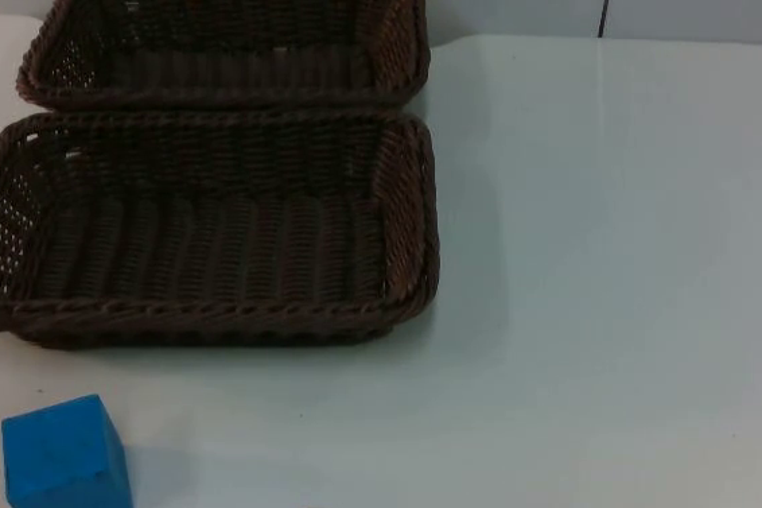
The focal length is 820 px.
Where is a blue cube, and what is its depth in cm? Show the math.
Location: (65, 466)
Edges: (6, 487), (123, 453)
Size in the image = √((123 - 6)² + (487 - 453)²) = 122 px
Physical size ≈ 6.2 cm
Depth = focal length · physical size / size in the image = 820 · 6.2 / 122 = 41.7 cm
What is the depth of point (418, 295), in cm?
45.6
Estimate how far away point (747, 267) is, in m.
0.54
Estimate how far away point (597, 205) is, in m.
0.59
